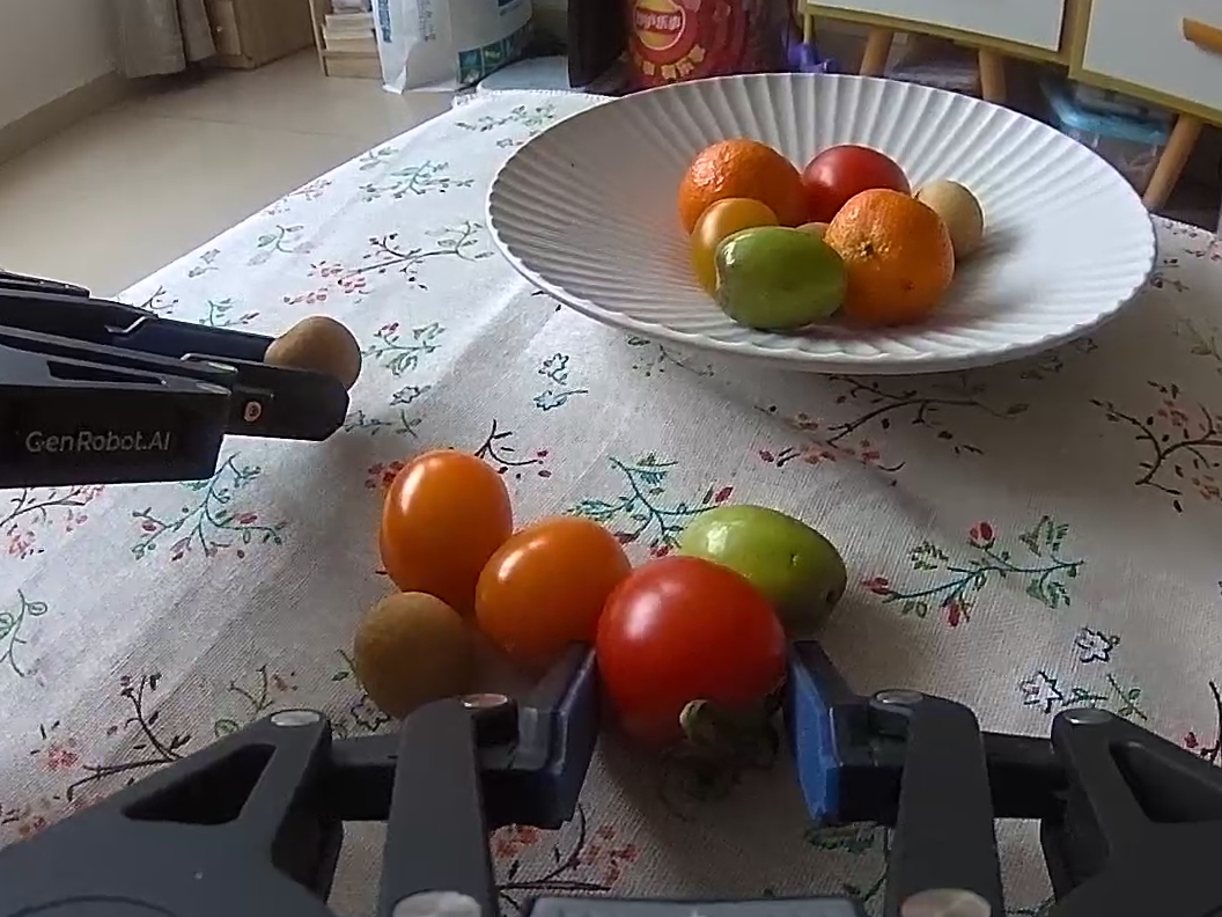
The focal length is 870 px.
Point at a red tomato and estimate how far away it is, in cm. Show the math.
Pixel: (692, 645)
Edges: (649, 561), (714, 705)
Size in the image = √((714 - 649)² + (705 - 561)²) = 158 px
Real size ≈ 2.5 cm
Depth = focal length · real size / size in the image = 870 · 2.5 / 158 = 13.8 cm
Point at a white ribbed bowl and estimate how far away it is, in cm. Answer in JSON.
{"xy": [1068, 278], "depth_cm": 22.5}
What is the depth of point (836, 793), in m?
0.093
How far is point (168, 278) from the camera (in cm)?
31.8
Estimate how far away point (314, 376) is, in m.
0.201
